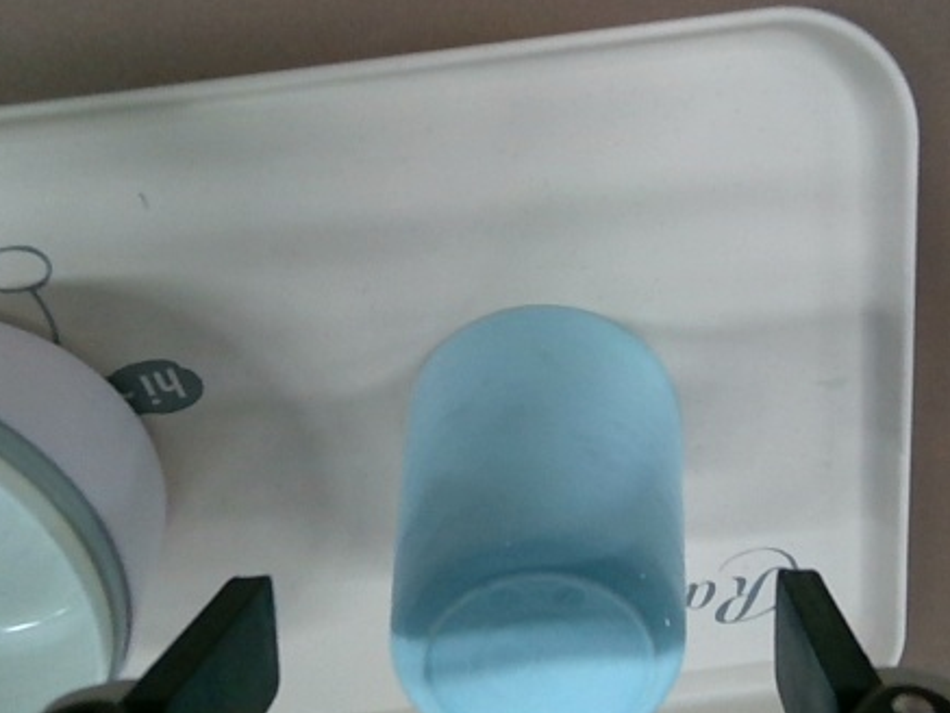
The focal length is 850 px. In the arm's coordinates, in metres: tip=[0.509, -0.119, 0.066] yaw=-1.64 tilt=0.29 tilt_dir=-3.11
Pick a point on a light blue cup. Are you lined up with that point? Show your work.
Light blue cup: at (540, 618)
Going straight down, the gripper lands at: (530, 588)
Gap right in the image ≈ 0.002 m
Gap up in the image ≈ 0.009 m, after correcting for the viewing angle (in raw pixels, the point is below the landing spot)
Image right, in the arm's axes = (cos(yaw), sin(yaw)) = (cos(-1.64), sin(-1.64)) = (-0.069, -0.998)
Image up, in the arm's axes = (-sin(yaw), cos(yaw)) = (0.998, -0.069)
Move = gap right × image right + gap up × image up = 0.002 × (-0.069, -0.998) + 0.009 × (0.998, -0.069) = (0.009, -0.003) m
Goal = tip + move = (0.509, -0.119) + (0.009, -0.003) = (0.518, -0.122) m
Length of the move = √(0.009² + (-0.003)²) = 0.009 m
Lined up (within 0.02 m)? 0.009 < 0.02, so yes
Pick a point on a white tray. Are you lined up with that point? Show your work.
White tray: at (698, 183)
Going straight down, the gripper lands at: (530, 588)
Gap right in the image ≈ 0.043 m
Gap up in the image ≈ 0.060 m
Image right, in the arm's axes = (cos(yaw), sin(yaw)) = (cos(-1.64), sin(-1.64)) = (-0.069, -0.998)
Image up, in the arm's axes = (-sin(yaw), cos(yaw)) = (0.998, -0.069)
Move = gap right × image right + gap up × image up = 0.043 × (-0.069, -0.998) + 0.060 × (0.998, -0.069) = (0.057, -0.047) m
Goal = tip + move = (0.509, -0.119) + (0.057, -0.047) = (0.566, -0.166) m
Length of the move = √(0.057² + (-0.047)²) = 0.074 m
Lined up (within 0.02 m)? 0.074 ≥ 0.02, so no
